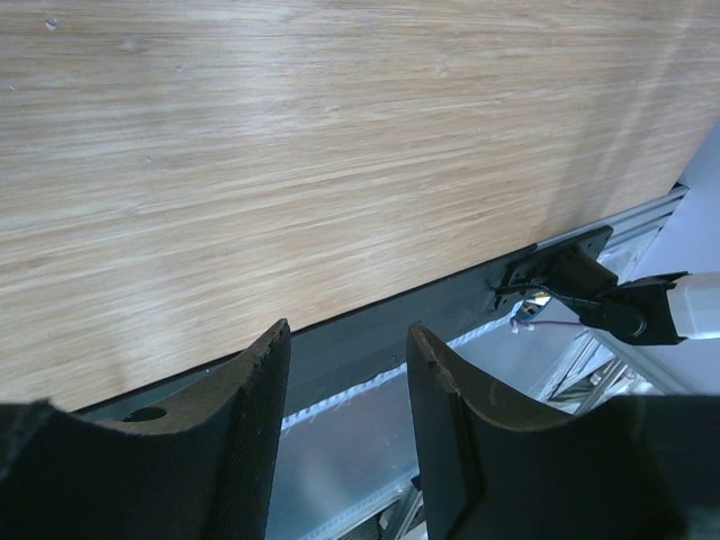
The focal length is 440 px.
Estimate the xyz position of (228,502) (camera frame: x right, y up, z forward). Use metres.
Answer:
(-0.021, -0.037, 0.070)

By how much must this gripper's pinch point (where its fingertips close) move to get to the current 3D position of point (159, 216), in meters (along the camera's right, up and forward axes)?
(-0.097, 0.046, 0.070)

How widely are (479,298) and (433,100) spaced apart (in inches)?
10.40

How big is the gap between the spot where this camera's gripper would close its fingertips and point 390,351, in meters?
0.30

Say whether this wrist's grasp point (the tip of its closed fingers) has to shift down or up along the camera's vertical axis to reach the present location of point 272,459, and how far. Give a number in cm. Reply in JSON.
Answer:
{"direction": "down", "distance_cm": 2.8}

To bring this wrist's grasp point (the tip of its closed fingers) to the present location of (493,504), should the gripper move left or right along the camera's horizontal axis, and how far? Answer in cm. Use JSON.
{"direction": "right", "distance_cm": 2.2}

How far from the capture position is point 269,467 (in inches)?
4.14

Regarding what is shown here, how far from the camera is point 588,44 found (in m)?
0.32

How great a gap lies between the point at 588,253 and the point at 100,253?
0.55 m

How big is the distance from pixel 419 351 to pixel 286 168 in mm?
162

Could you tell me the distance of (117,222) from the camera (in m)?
0.21

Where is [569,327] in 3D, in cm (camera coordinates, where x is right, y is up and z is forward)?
(35.5, -9.4, 74.7)

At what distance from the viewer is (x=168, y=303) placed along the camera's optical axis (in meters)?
0.26

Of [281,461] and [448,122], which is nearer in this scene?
[448,122]

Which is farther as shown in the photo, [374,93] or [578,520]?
[374,93]

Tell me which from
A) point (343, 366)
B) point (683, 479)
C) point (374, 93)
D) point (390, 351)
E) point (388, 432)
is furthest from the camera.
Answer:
point (388, 432)

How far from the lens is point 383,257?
34.5cm

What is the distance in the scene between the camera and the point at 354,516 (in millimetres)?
726

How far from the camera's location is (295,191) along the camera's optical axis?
258 mm

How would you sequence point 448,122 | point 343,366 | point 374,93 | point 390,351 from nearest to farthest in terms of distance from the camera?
point 374,93, point 448,122, point 343,366, point 390,351

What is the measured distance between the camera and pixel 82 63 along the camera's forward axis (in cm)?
16.4

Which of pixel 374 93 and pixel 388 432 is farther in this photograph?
pixel 388 432

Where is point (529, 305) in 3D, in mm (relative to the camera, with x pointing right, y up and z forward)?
(220, -43, 575)

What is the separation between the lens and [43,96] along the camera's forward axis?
164 millimetres

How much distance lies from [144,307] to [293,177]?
11.2cm

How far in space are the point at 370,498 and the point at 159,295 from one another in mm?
597

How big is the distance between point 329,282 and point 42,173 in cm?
18.9
